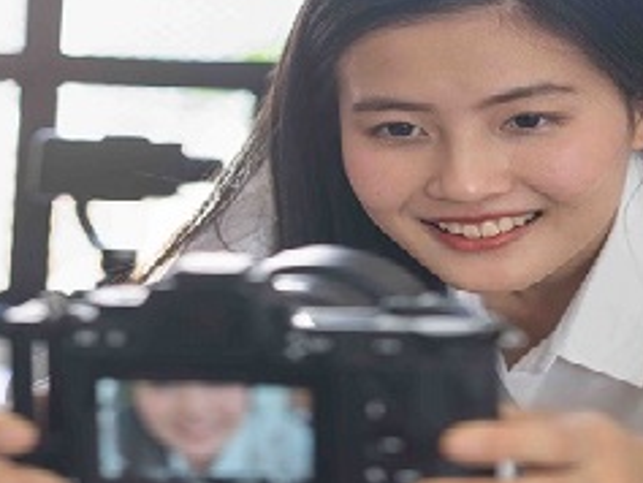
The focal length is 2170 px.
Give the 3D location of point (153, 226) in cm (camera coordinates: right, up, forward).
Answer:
(-21, 2, 272)

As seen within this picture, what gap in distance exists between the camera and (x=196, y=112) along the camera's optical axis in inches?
143

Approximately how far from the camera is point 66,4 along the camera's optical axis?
358 cm

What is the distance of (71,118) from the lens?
11.8 ft

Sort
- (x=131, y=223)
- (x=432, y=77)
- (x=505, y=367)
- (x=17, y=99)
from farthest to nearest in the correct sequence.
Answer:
(x=17, y=99), (x=131, y=223), (x=505, y=367), (x=432, y=77)

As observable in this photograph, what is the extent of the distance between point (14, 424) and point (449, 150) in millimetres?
486

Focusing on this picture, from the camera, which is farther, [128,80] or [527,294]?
[128,80]

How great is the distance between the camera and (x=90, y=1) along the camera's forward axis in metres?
3.60

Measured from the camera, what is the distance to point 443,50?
4.34 feet

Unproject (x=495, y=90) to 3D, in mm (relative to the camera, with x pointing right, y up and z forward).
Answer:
(105, 91, 1314)

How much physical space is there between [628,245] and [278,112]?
0.84ft

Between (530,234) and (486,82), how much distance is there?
0.38 ft

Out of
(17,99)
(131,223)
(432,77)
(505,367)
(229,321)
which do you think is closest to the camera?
(229,321)

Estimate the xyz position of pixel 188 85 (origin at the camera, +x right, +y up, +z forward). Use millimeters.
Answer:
(-218, 256, 3579)

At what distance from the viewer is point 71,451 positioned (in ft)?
2.83

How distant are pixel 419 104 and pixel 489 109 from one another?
43mm

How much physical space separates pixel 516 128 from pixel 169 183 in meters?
0.60

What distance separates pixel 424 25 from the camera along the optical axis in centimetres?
135

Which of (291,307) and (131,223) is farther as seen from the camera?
(131,223)

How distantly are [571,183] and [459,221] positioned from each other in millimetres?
74

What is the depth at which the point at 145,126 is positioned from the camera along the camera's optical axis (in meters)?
3.62

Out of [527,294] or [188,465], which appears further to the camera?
[527,294]

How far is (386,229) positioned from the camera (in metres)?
1.37
